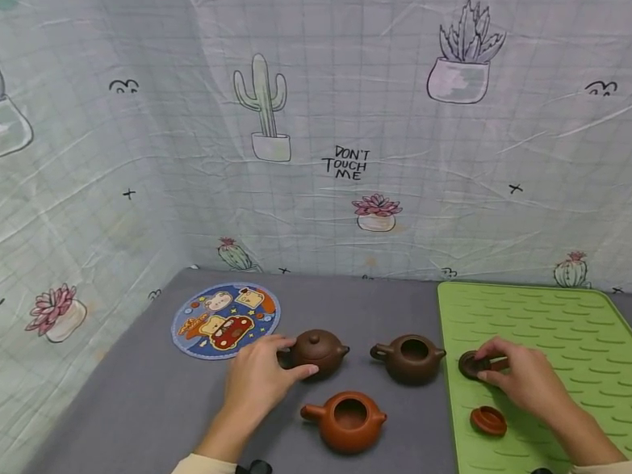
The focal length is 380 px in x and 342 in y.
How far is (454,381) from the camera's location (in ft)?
1.695

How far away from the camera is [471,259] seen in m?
0.675

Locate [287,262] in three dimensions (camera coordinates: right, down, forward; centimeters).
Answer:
(-5.6, 5.6, 75.5)

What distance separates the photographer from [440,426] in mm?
472

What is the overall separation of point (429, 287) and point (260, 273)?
347 mm

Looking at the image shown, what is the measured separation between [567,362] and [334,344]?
35.9cm

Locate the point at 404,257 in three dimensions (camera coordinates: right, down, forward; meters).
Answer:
(0.167, 0.043, 0.702)

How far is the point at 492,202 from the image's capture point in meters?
0.596

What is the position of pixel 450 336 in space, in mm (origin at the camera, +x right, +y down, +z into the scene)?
(218, 178, 589)

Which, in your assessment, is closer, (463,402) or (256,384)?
(256,384)

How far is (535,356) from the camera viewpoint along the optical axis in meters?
0.446

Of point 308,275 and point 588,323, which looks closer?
point 588,323

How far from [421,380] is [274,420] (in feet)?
0.689

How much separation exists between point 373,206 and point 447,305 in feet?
0.762

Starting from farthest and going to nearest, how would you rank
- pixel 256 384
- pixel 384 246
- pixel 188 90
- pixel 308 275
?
pixel 308 275
pixel 384 246
pixel 188 90
pixel 256 384

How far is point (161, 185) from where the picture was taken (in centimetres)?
66.7

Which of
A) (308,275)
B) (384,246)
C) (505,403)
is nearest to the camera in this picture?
(505,403)

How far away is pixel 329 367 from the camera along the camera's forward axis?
538mm

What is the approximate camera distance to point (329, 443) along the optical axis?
0.452 meters

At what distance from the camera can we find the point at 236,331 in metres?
0.639

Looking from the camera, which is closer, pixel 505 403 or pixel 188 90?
pixel 505 403

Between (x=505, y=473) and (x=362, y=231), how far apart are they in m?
0.439

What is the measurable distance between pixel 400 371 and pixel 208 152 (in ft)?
1.519
